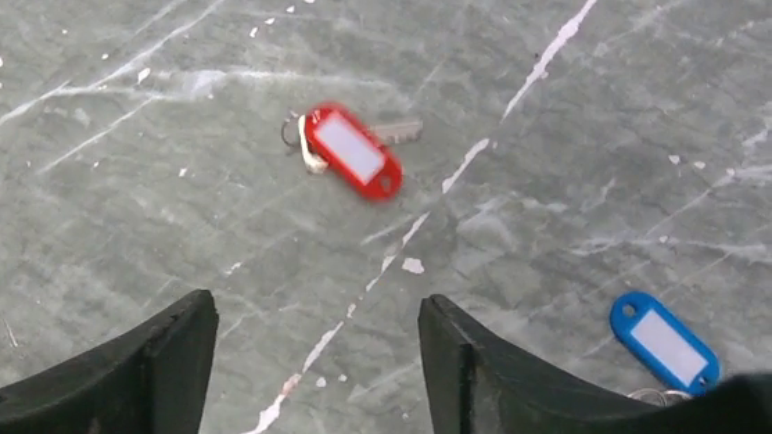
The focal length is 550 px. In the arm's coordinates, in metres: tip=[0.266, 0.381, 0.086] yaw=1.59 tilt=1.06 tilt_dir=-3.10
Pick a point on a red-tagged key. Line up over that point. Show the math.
Red-tagged key: at (343, 140)
Spot straight below the gripper: (339, 311)
Gap right in the picture ≈ 0.001 m
Gap up in the picture ≈ 0.070 m
Picture right, in the arm's axes = (cos(yaw), sin(yaw)) = (cos(1.59), sin(1.59)) = (-0.019, 1.000)
Picture up, in the arm's axes = (-sin(yaw), cos(yaw)) = (-1.000, -0.019)
Move = gap right × picture right + gap up × picture up = 0.001 × (-0.019, 1.000) + 0.070 × (-1.000, -0.019) = (-0.070, 0.000) m
Goal = tip + move = (0.266, 0.381) + (-0.070, 0.000) = (0.196, 0.381) m
Distance to move = √((-0.070)² + 0.000²) = 0.070 m
Lined up before the move (within 0.02 m)? 0.070 ≥ 0.02, so no
